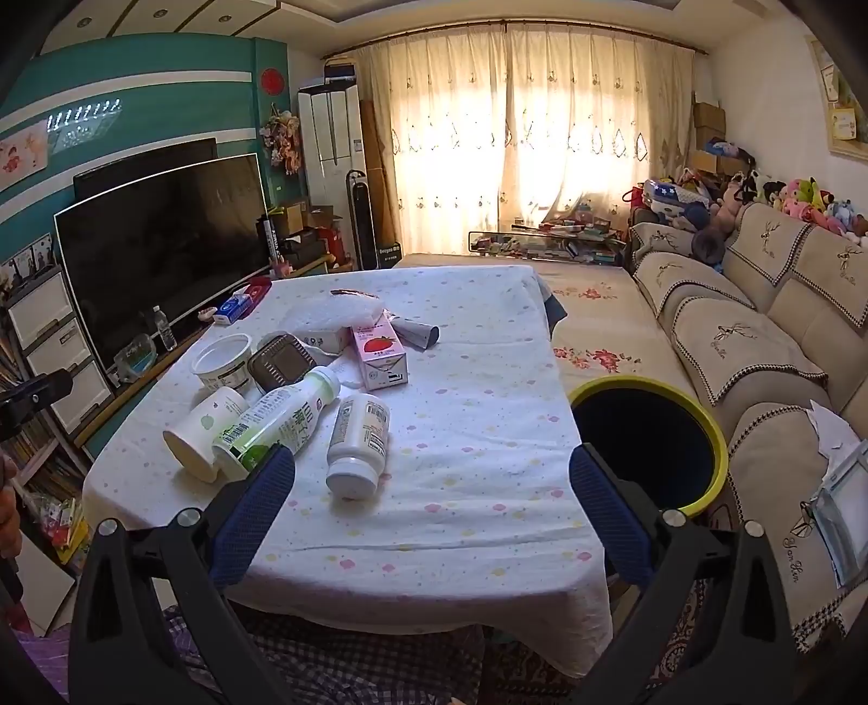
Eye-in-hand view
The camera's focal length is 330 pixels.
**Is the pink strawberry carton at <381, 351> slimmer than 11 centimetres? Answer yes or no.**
yes

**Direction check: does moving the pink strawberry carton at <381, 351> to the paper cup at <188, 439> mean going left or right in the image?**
left

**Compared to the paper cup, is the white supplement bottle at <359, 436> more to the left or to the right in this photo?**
right

